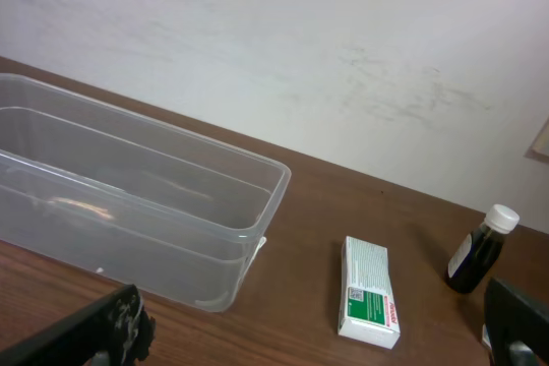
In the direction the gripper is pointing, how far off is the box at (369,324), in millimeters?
Around 138mm
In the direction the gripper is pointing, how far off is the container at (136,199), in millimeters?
Around 138mm
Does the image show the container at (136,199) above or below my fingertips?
Above
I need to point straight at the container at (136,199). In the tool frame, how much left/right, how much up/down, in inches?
4.7in left, then 1.5in down
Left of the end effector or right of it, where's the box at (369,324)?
Right
